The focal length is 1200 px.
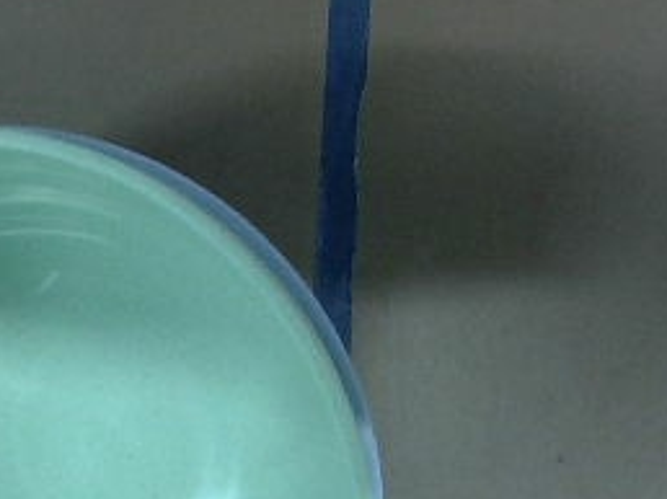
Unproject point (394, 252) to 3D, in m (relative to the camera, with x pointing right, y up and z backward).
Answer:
(0.015, -0.001, -0.299)

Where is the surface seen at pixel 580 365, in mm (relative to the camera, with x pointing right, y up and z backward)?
(60, -29, -302)

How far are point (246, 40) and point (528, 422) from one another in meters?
0.118

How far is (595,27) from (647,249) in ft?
0.181

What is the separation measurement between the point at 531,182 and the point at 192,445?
0.105 m

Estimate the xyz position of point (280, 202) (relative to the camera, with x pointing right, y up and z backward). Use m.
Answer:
(-0.013, 0.012, -0.298)

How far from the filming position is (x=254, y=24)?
0.293 meters

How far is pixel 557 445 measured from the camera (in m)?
0.304

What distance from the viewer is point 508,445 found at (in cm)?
30.4

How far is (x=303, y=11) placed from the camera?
0.960 feet

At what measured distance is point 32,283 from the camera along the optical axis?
285mm

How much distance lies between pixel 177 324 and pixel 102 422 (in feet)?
0.104

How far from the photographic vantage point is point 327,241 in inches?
11.75

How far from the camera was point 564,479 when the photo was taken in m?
0.305

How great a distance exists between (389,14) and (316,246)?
0.196 ft

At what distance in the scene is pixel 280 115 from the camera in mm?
295

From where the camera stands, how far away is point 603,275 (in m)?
0.299
